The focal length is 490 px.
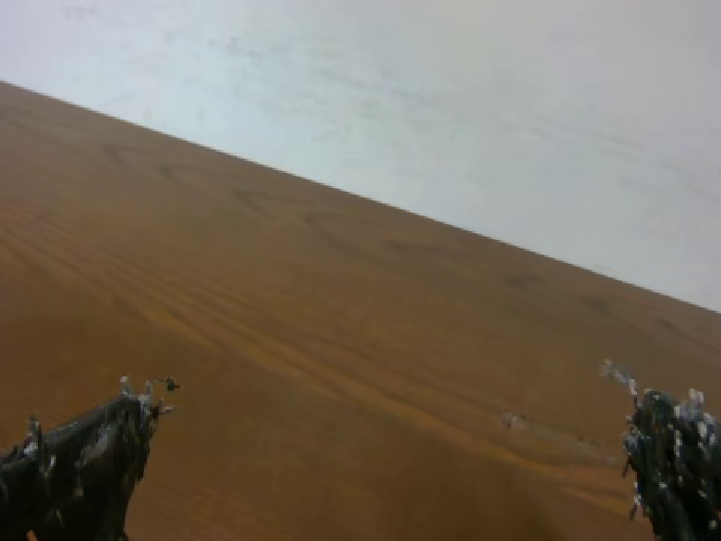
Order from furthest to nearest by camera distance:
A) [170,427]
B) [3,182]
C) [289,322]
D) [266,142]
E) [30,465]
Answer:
[266,142] → [3,182] → [289,322] → [170,427] → [30,465]

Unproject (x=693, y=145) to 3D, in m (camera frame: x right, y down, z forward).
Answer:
(0.350, -0.132, 0.496)

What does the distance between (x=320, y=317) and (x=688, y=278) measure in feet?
1.450

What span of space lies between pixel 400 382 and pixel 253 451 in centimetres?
12.0

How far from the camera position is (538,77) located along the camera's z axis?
521 mm

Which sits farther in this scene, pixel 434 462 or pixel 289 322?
pixel 289 322

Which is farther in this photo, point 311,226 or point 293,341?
point 311,226

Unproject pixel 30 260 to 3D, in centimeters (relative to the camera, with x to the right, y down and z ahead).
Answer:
(-27.2, -0.8, 41.0)

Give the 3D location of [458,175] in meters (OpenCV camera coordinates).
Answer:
(0.122, -0.118, 0.596)

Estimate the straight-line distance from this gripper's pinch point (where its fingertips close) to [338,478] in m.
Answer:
0.210

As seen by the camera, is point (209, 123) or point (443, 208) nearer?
point (443, 208)

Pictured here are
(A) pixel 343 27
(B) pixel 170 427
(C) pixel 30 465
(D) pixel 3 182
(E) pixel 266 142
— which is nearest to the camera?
(C) pixel 30 465

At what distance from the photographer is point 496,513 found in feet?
0.927

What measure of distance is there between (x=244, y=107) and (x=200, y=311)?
369mm

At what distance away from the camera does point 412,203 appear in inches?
24.95

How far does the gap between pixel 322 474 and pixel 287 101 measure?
491mm

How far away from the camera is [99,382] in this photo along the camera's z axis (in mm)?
315

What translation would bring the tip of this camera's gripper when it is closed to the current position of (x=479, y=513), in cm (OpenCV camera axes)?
(6.7, 10.7, 18.6)

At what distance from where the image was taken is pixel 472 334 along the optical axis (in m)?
0.433

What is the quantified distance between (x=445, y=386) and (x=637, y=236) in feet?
1.125

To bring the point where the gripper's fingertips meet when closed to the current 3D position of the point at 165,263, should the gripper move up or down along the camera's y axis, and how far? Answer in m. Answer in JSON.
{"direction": "up", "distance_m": 0.040}

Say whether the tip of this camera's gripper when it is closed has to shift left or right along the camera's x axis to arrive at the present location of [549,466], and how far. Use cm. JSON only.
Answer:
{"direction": "right", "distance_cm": 12.2}

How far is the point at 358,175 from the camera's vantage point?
2.108 ft

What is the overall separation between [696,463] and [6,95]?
36.39 inches

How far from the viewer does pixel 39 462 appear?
2.97 inches

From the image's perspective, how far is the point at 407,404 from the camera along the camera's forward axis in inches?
13.58

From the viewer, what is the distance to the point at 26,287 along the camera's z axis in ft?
1.247
